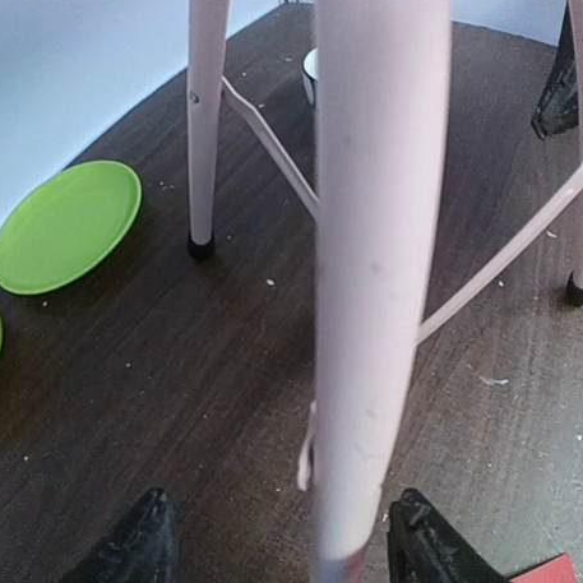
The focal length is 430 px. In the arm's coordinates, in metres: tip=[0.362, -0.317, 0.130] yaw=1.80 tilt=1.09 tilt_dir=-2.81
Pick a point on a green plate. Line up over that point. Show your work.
Green plate: pixel (66, 226)
Going straight down, the gripper lands at: (323, 542)
Error right in the picture: about -0.211 m
Error up in the picture: about 0.236 m
Picture right, in the arm's axes = (cos(yaw), sin(yaw)) = (cos(1.80), sin(1.80)) = (-0.227, 0.974)
Picture up, in the arm's axes = (-sin(yaw), cos(yaw)) = (-0.974, -0.227)
Move = error right * picture right + error up * picture up = -0.211 * (-0.227, 0.974) + 0.236 * (-0.974, -0.227) = (-0.182, -0.259) m
Target = tip + move = (0.362, -0.317) + (-0.182, -0.259) = (0.180, -0.576) m
Length of the move = sqrt((-0.182)^2 + (-0.259)^2) = 0.317 m
Lined up to begin with (within 0.02 m)? 0.317 >= 0.02, so no
